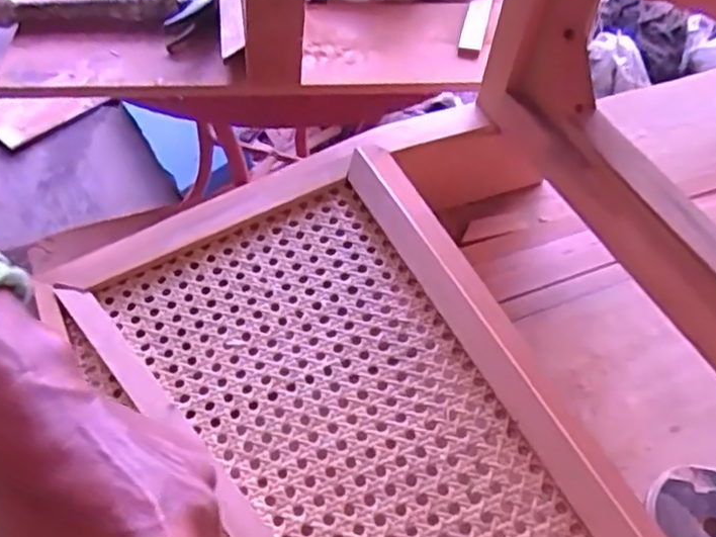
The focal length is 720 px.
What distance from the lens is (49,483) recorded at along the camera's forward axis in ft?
0.938

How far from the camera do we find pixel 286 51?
0.624 m

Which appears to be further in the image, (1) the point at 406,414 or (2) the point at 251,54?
(2) the point at 251,54

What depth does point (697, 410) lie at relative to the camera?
576 millimetres

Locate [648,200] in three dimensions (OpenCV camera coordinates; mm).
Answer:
(203, -47, 517)

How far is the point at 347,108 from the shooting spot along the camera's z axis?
2.294 ft

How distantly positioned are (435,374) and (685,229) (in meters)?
0.194

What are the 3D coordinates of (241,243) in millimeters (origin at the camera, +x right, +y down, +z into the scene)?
(-93, -20, 567)

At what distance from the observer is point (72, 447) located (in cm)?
29.4

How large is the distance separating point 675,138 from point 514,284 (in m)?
0.323

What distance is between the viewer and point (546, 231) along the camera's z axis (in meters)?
0.698

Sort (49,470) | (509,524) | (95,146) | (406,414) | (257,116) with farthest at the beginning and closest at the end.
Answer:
(95,146)
(257,116)
(406,414)
(509,524)
(49,470)

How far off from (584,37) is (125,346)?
0.425 meters

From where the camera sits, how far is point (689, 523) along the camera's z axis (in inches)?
19.74

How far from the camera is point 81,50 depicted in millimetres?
648

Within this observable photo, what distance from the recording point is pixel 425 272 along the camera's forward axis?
21.24 inches

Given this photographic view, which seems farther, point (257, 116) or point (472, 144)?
point (257, 116)

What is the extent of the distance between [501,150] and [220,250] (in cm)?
27.6

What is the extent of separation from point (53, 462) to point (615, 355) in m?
0.457

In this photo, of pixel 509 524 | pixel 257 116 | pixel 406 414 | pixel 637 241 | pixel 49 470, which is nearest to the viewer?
pixel 49 470

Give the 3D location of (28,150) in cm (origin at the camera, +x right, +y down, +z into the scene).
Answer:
(-71.7, -25.8, 153.5)

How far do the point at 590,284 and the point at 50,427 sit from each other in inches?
19.18
